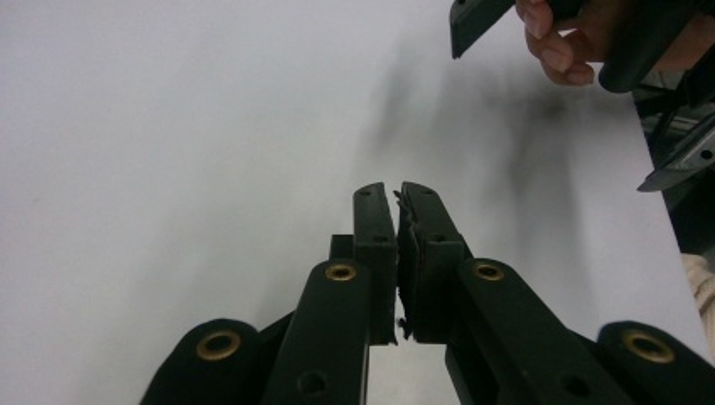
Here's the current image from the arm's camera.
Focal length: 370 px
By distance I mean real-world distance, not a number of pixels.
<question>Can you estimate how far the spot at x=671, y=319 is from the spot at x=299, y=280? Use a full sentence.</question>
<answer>Between the spot at x=299, y=280 and the spot at x=671, y=319, the distance is 0.188 m.</answer>
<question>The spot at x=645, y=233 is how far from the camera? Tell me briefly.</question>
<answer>The camera depth at the spot at x=645, y=233 is 0.208 m.</answer>
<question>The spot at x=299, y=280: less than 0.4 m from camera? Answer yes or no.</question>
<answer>yes</answer>
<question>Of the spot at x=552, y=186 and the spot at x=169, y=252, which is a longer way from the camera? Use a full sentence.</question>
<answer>Comparing how far the spot at x=552, y=186 and the spot at x=169, y=252 are from the camera, the farther is the spot at x=552, y=186.</answer>
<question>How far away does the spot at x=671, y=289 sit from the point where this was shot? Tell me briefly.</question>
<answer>The spot at x=671, y=289 sits 0.192 m from the camera.</answer>
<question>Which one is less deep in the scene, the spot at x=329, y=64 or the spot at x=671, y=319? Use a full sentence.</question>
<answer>Measured from the camera, the closer of the spot at x=329, y=64 and the spot at x=671, y=319 is the spot at x=671, y=319.</answer>
